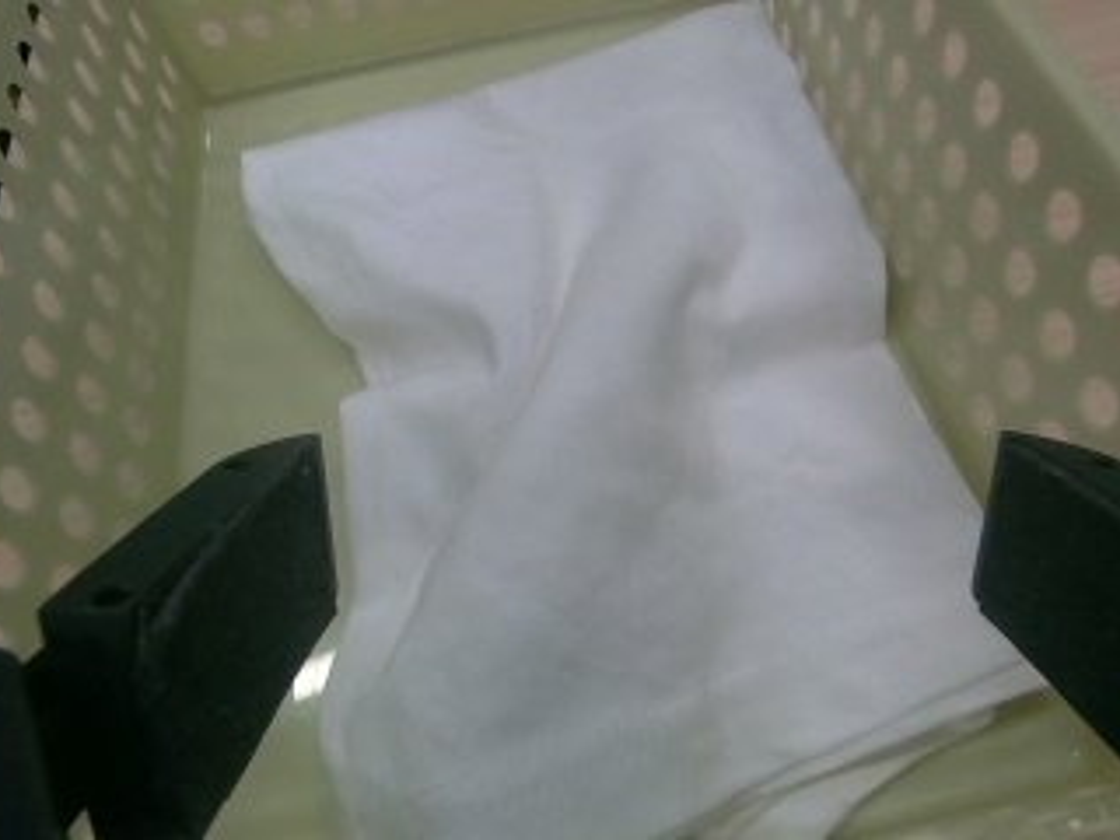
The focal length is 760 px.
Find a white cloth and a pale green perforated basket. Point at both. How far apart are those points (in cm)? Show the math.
White cloth: pixel (624, 474), depth ≈ 15.2 cm
Pale green perforated basket: pixel (1044, 225), depth ≈ 13.9 cm
Difference in the image plane ≈ 9.0 cm
Depth difference = 15.2 − 13.9 = 1.3 cm
Distance = √(difference in the image plane² + depth difference²) = √(9.0² + 1.3²) = 9.1 cm
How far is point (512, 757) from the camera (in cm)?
13.1
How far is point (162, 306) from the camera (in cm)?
20.9
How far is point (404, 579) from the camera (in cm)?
16.4
